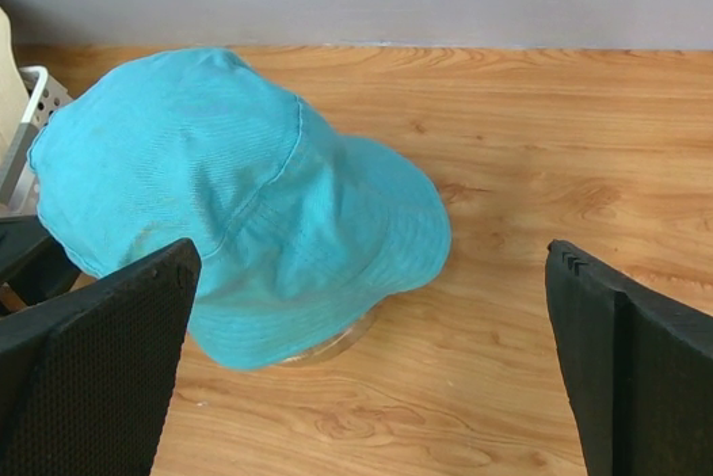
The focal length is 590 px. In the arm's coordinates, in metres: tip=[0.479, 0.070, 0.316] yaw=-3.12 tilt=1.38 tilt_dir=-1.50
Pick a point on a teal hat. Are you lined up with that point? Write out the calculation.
Teal hat: pixel (187, 153)
Going straight down, the gripper lands at: (497, 412)
Offset right in the picture ≈ -0.114 m
Offset up in the picture ≈ 0.088 m
Picture right, in the arm's axes = (cos(yaw), sin(yaw)) = (cos(-3.12), sin(-3.12)) = (-1.000, -0.022)
Picture up, in the arm's axes = (-sin(yaw), cos(yaw)) = (0.022, -1.000)
Move = offset right × picture right + offset up × picture up = -0.114 × (-1.000, -0.022) + 0.088 × (0.022, -1.000) = (0.116, -0.085) m
Goal = tip + move = (0.479, 0.070) + (0.116, -0.085) = (0.595, -0.015) m
Distance to move = √(0.116² + (-0.085)²) = 0.144 m
Lined up (within 0.02 m)? 0.144 ≥ 0.02, so no
